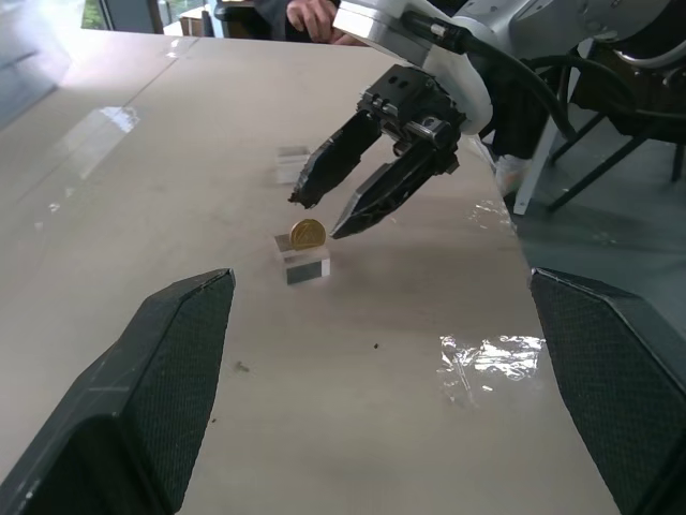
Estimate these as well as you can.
camera proximity the spot at pixel (614, 350) vs the spot at pixel (367, 249)	the spot at pixel (614, 350)
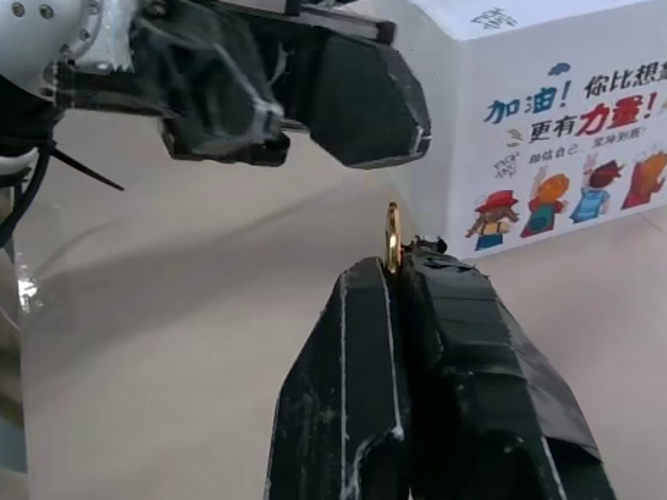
camera proximity the spot at pixel (628, 0) vs the spot at pixel (342, 306)	the spot at pixel (342, 306)
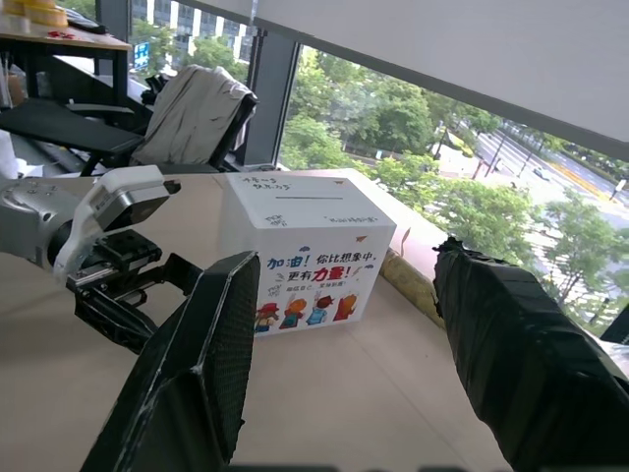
camera proximity the spot at pixel (134, 334) vs the spot at pixel (505, 47)	the spot at pixel (134, 334)
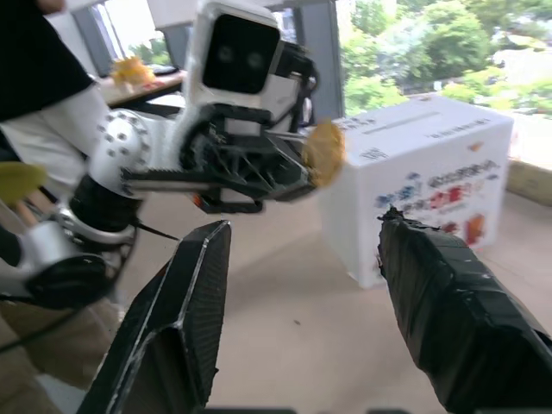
camera proximity the spot at pixel (228, 141) vs the spot at pixel (177, 304)	the spot at pixel (177, 304)
